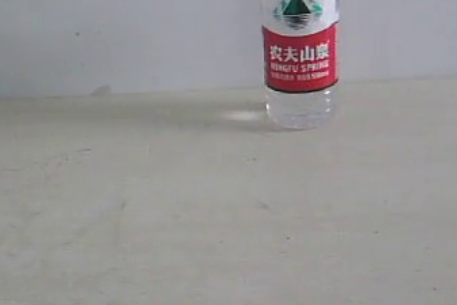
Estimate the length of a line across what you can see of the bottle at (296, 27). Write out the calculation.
Real size ≈ 5.7 cm
Edge pixels: (264, 27), (336, 27)
Apparent size = 336 - 264 = 72 px
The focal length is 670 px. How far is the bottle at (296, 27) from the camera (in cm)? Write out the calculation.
Distance from the camera = focal length · real size / apparent size = 670 · 5.7 / 72 = 53.0 cm
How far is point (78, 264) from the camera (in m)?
0.458
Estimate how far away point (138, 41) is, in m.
0.661
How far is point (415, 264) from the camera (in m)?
0.420
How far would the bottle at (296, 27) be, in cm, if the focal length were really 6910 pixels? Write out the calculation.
Distance from the camera = focal length · real size / apparent size = 6910 · 5.7 / 72 = 547.0 cm
